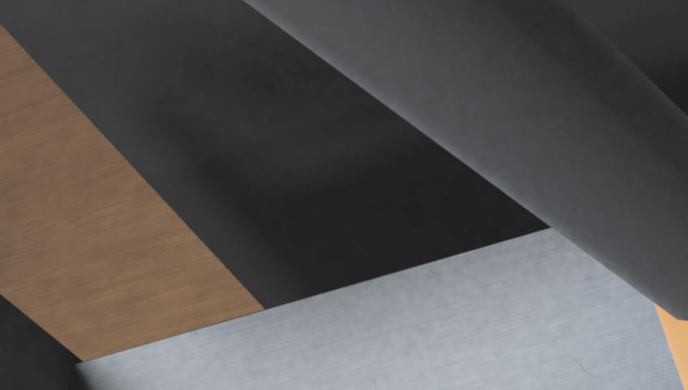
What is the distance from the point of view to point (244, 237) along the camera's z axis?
48.29 inches

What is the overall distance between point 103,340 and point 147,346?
1174 millimetres

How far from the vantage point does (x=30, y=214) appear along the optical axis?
2.223 m

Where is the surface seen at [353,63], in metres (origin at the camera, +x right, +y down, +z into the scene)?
(0.003, -0.036, 0.377)

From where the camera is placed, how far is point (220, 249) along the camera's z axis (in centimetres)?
123.9

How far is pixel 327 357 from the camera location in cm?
81.9

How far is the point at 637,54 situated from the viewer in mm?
1066

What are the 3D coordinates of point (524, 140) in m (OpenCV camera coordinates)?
(0.054, -0.016, 0.409)

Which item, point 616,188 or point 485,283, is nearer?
point 616,188

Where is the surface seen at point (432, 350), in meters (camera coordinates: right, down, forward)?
(0.051, 0.090, 0.793)

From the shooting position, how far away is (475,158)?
1.379 ft

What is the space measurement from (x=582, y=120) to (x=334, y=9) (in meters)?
0.099

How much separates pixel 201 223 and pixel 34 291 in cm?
100.0

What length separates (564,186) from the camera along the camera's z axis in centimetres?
43.0

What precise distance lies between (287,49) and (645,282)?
22.76 inches

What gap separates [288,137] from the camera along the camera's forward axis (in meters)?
1.116

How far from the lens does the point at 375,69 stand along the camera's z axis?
14.88 inches

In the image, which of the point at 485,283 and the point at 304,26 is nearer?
the point at 304,26

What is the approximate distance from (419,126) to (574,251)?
398 mm

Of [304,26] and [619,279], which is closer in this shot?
[304,26]

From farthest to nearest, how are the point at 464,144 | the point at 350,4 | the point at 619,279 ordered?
the point at 619,279 > the point at 464,144 > the point at 350,4

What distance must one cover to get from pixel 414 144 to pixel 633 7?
21.8 centimetres

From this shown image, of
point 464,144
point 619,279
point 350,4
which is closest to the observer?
point 350,4
